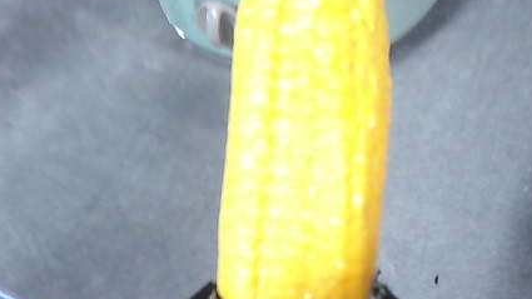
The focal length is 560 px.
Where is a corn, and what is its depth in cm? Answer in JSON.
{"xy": [302, 177], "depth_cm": 11.3}
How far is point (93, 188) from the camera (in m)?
0.435
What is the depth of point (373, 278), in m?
0.120
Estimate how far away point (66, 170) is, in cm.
44.6
